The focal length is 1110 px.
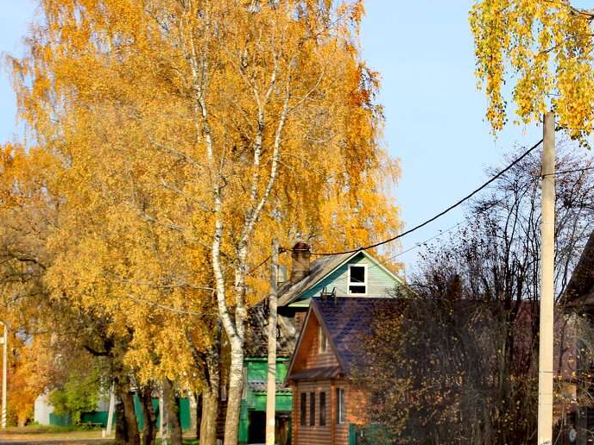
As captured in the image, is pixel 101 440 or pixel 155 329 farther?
pixel 101 440

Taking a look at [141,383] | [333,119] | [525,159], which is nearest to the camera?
[525,159]

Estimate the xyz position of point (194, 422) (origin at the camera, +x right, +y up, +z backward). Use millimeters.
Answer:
(-5691, -11130, -62071)

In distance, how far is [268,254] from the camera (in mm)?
35758

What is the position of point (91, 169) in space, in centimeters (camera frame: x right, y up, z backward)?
(-661, 171, -3634)

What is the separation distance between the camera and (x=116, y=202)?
34954 millimetres

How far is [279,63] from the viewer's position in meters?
33.3

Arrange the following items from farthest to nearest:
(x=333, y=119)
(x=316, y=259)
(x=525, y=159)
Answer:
(x=316, y=259) → (x=333, y=119) → (x=525, y=159)

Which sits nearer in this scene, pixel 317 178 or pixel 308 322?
pixel 317 178

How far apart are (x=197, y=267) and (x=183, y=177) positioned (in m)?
2.98

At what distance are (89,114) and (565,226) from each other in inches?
667

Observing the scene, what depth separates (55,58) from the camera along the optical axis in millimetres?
43794

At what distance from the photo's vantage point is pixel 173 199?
33.7 meters

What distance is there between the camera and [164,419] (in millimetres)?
61183

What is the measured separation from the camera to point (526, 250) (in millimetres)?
28257

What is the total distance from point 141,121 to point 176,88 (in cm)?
198

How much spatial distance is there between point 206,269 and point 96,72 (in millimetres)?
7600

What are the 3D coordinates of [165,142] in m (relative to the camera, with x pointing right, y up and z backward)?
(-3.88, 2.35, -33.12)

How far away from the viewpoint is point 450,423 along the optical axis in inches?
1132

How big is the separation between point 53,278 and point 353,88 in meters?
11.4

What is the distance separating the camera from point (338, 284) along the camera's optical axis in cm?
5298

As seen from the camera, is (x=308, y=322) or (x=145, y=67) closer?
(x=145, y=67)

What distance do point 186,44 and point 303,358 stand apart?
17557 mm
